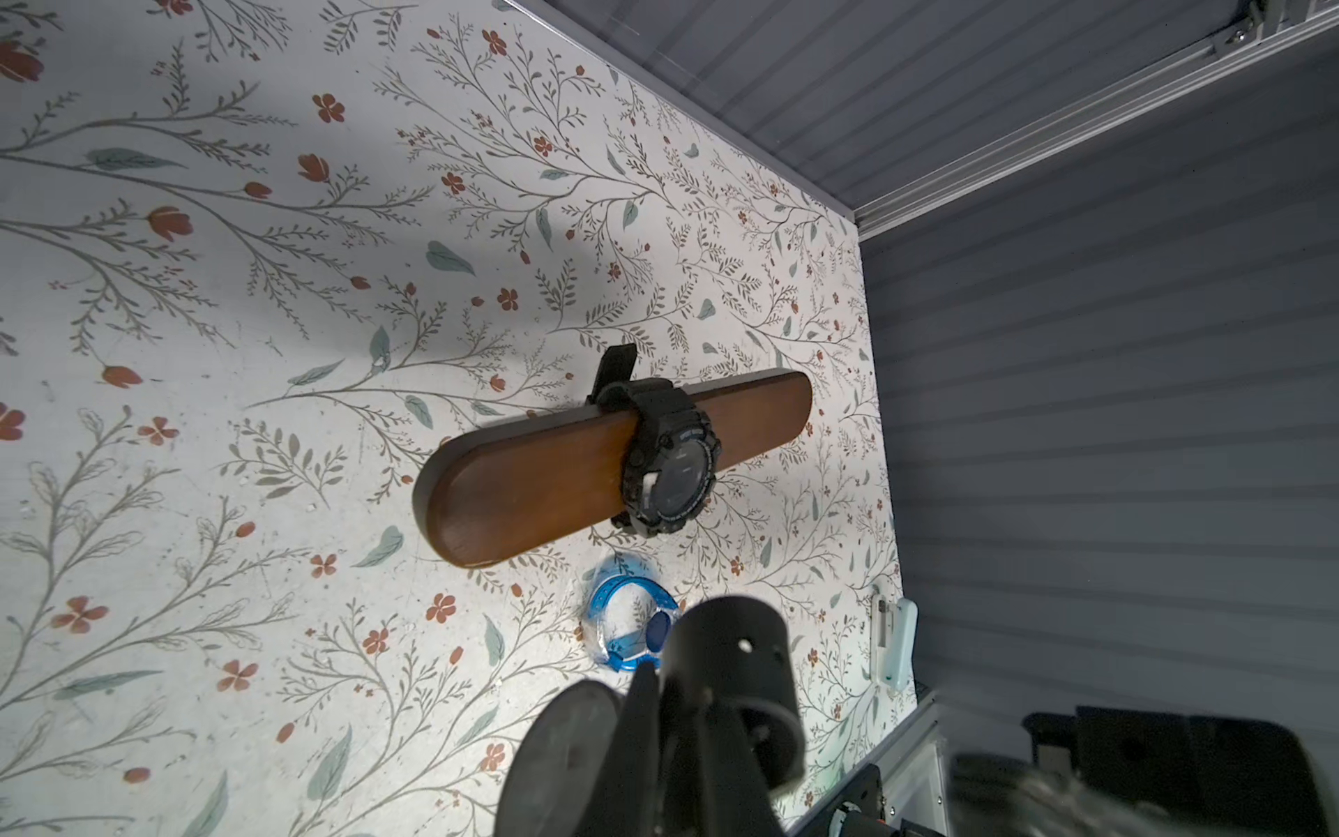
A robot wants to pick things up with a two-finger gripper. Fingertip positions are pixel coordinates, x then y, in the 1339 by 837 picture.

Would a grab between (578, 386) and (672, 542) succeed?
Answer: Yes

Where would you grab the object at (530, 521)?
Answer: [[568, 384], [666, 549]]

